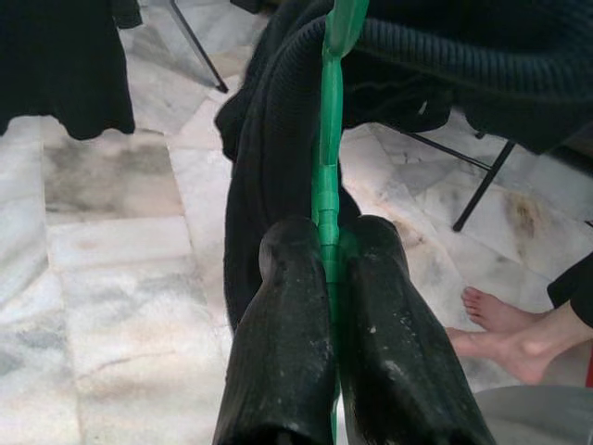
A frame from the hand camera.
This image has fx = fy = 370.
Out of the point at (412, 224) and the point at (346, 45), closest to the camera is the point at (346, 45).
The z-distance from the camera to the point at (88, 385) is 688 millimetres.
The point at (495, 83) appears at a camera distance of 78 millimetres.
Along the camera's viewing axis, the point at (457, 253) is 987 millimetres out.
